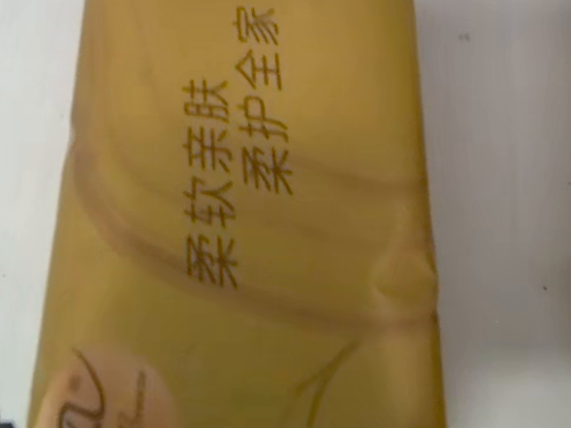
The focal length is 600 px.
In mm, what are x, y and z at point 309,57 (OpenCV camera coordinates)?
(5, -33, 127)

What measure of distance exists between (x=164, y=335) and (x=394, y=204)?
0.050m

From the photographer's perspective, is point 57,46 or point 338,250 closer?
point 338,250

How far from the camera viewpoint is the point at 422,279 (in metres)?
0.121

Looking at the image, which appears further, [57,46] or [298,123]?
[57,46]

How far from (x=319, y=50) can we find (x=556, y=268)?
0.345ft

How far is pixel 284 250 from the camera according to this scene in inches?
4.59

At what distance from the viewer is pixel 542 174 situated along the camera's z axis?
190 mm

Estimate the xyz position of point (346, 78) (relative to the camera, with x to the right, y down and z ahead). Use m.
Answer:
(0.013, -0.028, 0.126)

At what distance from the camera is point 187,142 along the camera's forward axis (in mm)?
124

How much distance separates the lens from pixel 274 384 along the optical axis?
11.2 centimetres

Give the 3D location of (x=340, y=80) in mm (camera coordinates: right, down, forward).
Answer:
(12, -27, 125)

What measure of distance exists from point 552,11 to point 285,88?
5.09 inches

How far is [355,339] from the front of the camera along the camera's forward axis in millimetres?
113

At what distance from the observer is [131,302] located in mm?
117

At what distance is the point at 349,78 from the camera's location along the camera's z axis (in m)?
0.126

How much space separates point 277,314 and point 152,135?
44 mm

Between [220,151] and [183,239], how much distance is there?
18 mm

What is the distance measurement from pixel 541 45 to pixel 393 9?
94mm

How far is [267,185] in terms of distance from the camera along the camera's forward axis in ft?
0.392

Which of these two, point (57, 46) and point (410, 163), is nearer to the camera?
point (410, 163)
